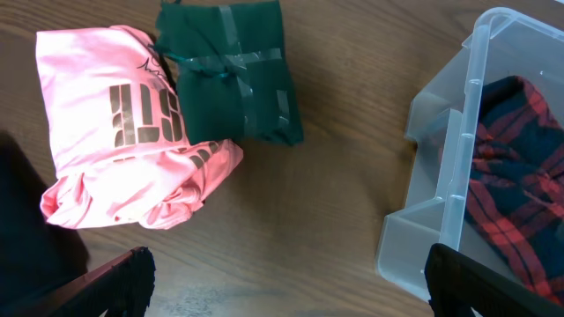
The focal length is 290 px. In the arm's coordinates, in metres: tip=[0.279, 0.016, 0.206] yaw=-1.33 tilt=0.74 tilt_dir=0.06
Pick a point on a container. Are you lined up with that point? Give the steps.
Container: at (514, 45)
Spot straight below the gripper: (248, 244)
Offset right in the image ≈ 0.240 m
Offset up in the image ≈ 0.190 m
Image right, in the arm's axes = (cos(yaw), sin(yaw)) = (cos(-1.33), sin(-1.33)) = (0.238, -0.971)
Image up, in the arm's axes = (-sin(yaw), cos(yaw)) = (0.971, 0.238)
Move = offset right × image right + offset up × image up = 0.240 × (0.238, -0.971) + 0.190 × (0.971, 0.238) = (0.242, -0.188) m
New position = tip + move = (0.279, 0.016) + (0.242, -0.188) = (0.521, -0.172) m
Length of the move = √(0.242² + (-0.188)²) = 0.306 m
Lined up (within 0.02 m)? 0.306 ≥ 0.02, so no
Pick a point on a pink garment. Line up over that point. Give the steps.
Pink garment: at (136, 176)
Spot straight below the gripper: (248, 244)
Offset right in the image ≈ -0.108 m
Offset up in the image ≈ 0.060 m
Image right, in the arm's axes = (cos(yaw), sin(yaw)) = (cos(-1.33), sin(-1.33)) = (0.238, -0.971)
Image up, in the arm's axes = (-sin(yaw), cos(yaw)) = (0.971, 0.238)
Move = offset right × image right + offset up × image up = -0.108 × (0.238, -0.971) + 0.060 × (0.971, 0.238) = (0.033, 0.119) m
New position = tip + move = (0.279, 0.016) + (0.033, 0.119) = (0.312, 0.135) m
Length of the move = √(0.033² + 0.119²) = 0.123 m
Lined up before moving (within 0.02 m)? 0.123 ≥ 0.02, so no
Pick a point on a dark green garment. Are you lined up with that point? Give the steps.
Dark green garment: at (235, 92)
Spot straight below the gripper: (248, 244)
Offset right in the image ≈ -0.022 m
Offset up in the image ≈ 0.149 m
Image right, in the arm's axes = (cos(yaw), sin(yaw)) = (cos(-1.33), sin(-1.33)) = (0.238, -0.971)
Image up, in the arm's axes = (-sin(yaw), cos(yaw)) = (0.971, 0.238)
Move = offset right × image right + offset up × image up = -0.022 × (0.238, -0.971) + 0.149 × (0.971, 0.238) = (0.139, 0.057) m
New position = tip + move = (0.279, 0.016) + (0.139, 0.057) = (0.418, 0.073) m
Length of the move = √(0.139² + 0.057²) = 0.150 m
Lined up (within 0.02 m)? 0.150 ≥ 0.02, so no
